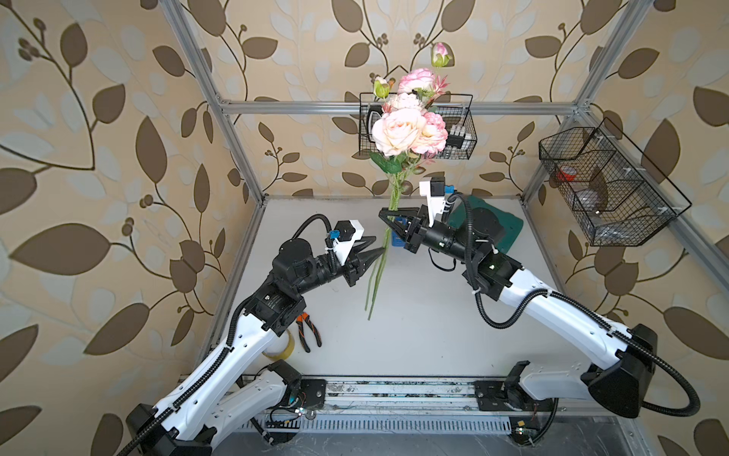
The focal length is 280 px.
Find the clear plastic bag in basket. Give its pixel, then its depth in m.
(588, 200), 0.811 m
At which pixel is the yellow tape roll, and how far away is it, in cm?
(286, 353), 80.2 cm
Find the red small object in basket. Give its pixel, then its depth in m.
(560, 174), 0.828 m
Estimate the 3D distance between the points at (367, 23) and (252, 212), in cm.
86.0
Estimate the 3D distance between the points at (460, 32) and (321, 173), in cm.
67.7
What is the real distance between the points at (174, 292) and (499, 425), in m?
0.920
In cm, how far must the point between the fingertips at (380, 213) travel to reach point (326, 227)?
12.2
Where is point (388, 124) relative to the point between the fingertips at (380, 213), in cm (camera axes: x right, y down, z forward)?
1.1, -13.2, -15.2
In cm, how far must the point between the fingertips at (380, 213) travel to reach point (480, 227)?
20.4
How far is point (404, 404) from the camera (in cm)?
74.1
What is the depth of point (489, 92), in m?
0.907
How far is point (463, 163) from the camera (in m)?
1.134
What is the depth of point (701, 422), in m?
0.596
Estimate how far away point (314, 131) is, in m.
1.023
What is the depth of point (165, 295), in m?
0.727
